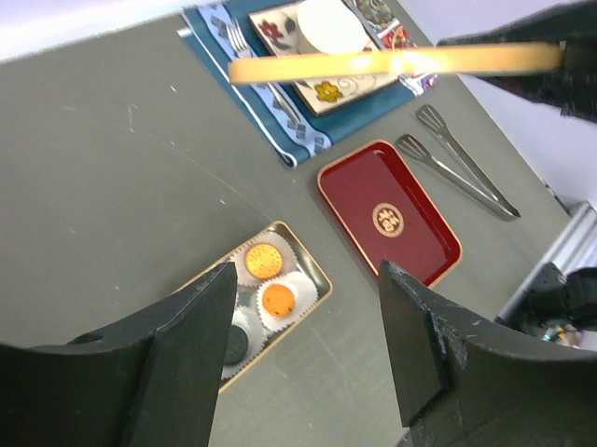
Distance the end effector must still advance to draw level with the orange cookie seen at 264,263 (cm)? Format: JSON Answer: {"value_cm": 18.7}
lateral delta fingertips to the orange cookie seen at 264,263
I need it in cm. Format: JSON Positive means right. Answer: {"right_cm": -5.4}
